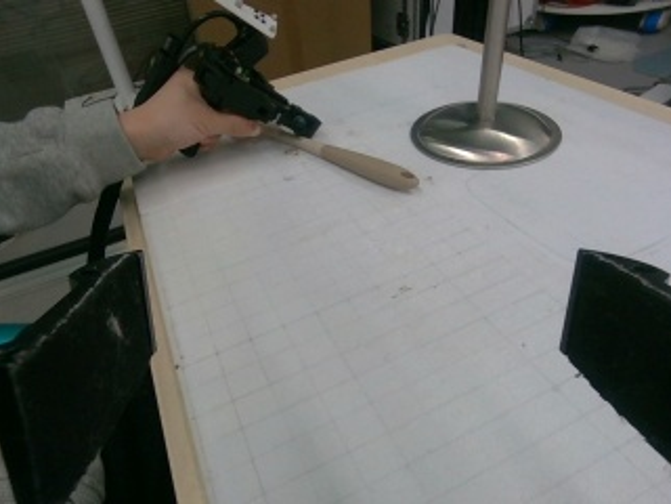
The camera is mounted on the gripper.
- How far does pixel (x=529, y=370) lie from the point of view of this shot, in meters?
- Close to 0.268 meters.
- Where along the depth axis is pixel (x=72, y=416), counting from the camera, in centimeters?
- I'd say 6.3 centimeters.
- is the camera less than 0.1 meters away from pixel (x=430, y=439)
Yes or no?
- no
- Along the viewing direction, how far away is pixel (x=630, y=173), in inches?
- It's 16.0 inches away.
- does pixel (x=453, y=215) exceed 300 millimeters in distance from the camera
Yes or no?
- yes
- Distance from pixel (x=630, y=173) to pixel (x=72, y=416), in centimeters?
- About 46.0 centimeters.
